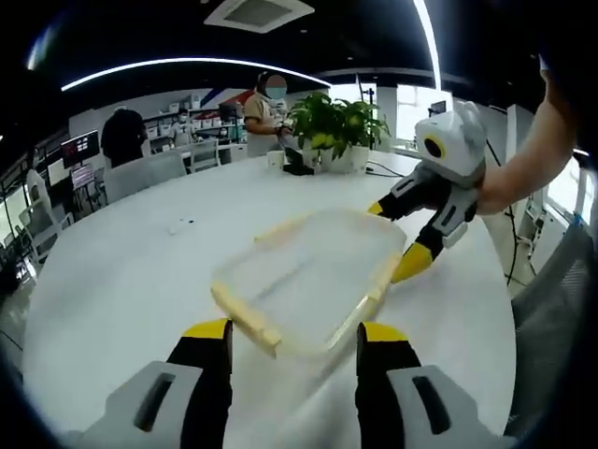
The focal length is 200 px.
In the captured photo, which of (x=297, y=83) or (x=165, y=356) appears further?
(x=297, y=83)

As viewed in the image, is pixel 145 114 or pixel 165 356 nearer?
pixel 165 356

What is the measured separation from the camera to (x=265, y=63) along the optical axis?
3536 millimetres

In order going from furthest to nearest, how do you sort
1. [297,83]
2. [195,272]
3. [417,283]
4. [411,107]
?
[297,83] > [411,107] > [195,272] > [417,283]

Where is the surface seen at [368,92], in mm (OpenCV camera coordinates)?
(842, -1609, 1743)

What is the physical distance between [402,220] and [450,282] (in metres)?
0.19

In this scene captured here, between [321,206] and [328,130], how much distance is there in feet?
1.17

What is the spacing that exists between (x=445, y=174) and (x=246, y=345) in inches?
10.57

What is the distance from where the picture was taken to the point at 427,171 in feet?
0.64

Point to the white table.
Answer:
(112, 281)

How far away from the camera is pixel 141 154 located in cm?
165.2

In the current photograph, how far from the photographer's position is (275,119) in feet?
4.52

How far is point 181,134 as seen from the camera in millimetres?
3598

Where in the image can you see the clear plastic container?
(308, 271)

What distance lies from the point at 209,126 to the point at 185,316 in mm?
5636

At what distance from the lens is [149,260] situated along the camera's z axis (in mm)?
260

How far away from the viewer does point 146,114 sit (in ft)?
11.17

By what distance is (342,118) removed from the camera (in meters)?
0.59

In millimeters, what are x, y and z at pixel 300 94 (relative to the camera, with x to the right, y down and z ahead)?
(169, -4677, 5586)
